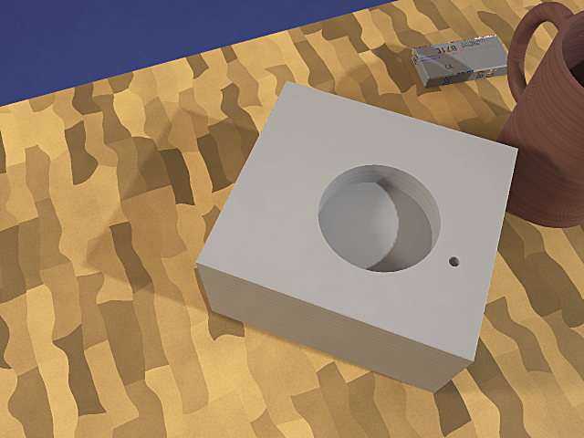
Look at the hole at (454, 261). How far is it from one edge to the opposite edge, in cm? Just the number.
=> 0.5
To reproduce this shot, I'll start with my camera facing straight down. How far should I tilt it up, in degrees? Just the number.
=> 29
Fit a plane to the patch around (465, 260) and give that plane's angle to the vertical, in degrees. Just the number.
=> 90
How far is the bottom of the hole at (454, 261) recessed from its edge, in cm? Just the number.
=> 0.3
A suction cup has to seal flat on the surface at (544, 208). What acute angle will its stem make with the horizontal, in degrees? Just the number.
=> 0
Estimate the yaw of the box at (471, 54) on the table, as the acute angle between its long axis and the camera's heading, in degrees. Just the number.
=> 75
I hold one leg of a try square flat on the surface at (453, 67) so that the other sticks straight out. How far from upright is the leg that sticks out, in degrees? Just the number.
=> 0
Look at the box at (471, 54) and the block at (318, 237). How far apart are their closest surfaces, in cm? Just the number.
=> 8.0
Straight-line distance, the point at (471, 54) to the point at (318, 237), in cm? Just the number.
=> 20.4
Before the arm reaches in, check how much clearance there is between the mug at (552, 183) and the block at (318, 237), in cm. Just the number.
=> 1.6
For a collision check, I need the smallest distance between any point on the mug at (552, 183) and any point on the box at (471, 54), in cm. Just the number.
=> 2.5
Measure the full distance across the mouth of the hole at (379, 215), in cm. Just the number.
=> 5.4
